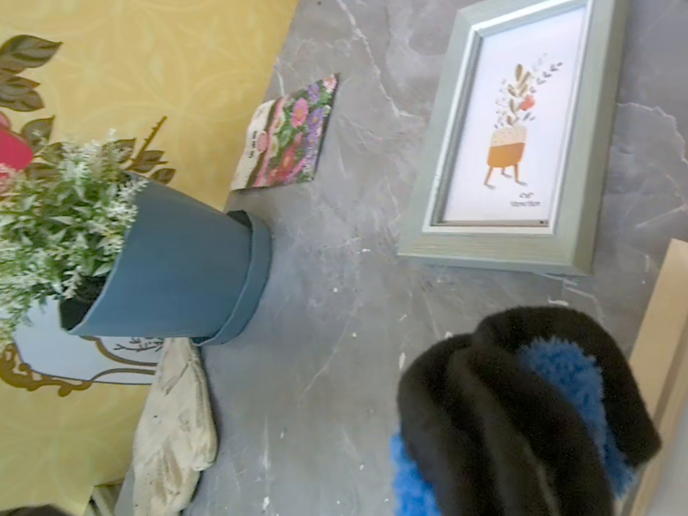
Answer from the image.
**Is the surface at (207,4) located more distant from the camera compared to the surface at (479,184)? Reply YES or NO.**
YES.

**Given 10cm, is the surface at (508,14) nearer the camera than that? Reply YES or NO.**
NO.

**Work out how far the surface at (132,361) is from the camera's viewpoint. Round it.**
67cm.

**closer one? the surface at (211,163) / the surface at (163,238)**
The surface at (163,238).

**Please tell me the depth of the surface at (664,304) as seen from the camera. Round it.**
20cm.

